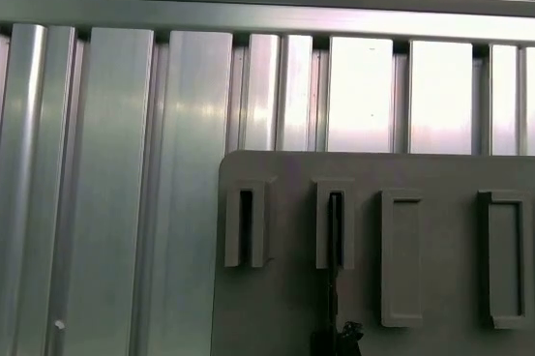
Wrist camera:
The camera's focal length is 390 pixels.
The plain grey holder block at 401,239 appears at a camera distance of 168 millimetres.
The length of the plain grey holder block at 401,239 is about 59 millimetres.
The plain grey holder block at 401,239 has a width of 18 millimetres.
